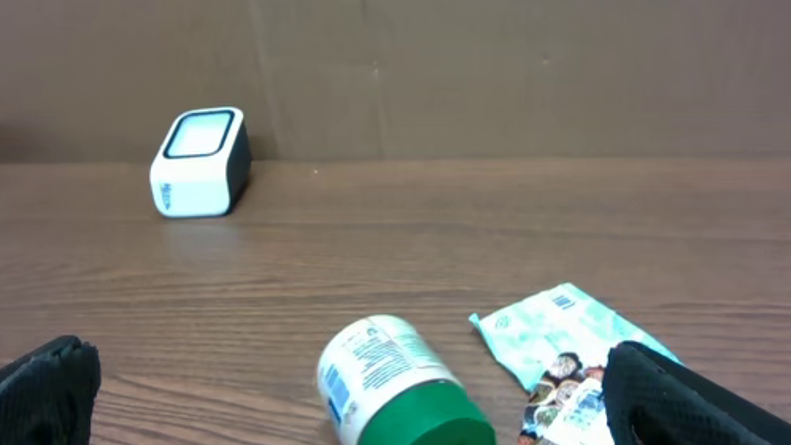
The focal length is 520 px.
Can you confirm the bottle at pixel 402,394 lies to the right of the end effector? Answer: Yes.
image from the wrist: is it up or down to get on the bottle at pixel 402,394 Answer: Down.
